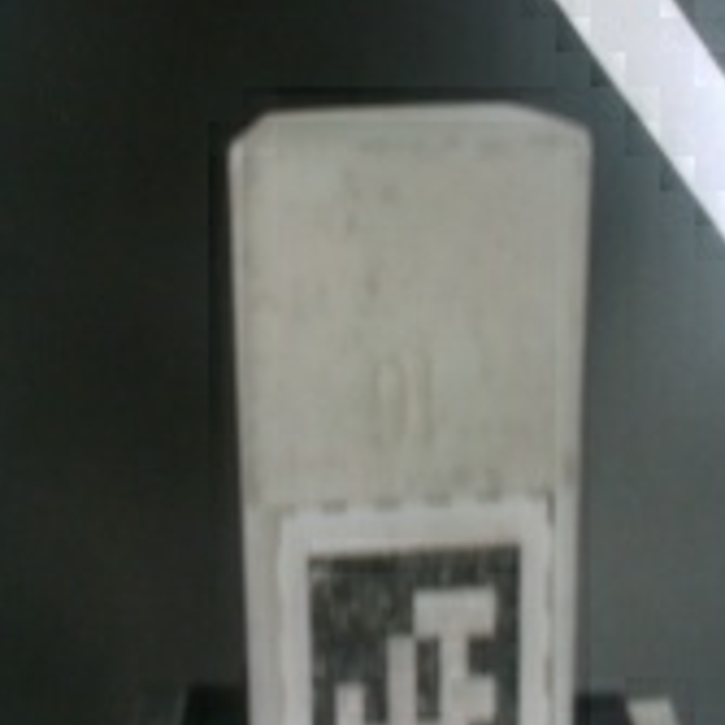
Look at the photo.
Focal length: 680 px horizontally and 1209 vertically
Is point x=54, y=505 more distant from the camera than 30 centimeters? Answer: No
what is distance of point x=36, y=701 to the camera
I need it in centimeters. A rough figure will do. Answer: I'd estimate 13 centimeters.
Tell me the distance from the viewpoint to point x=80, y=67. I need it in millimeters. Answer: Depth: 107 millimeters.
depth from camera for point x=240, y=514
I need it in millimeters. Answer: I'd say 121 millimeters.
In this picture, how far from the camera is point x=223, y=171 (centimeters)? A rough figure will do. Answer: About 11 centimeters.
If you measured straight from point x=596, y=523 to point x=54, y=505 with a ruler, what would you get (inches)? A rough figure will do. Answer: The distance is about 4 inches.
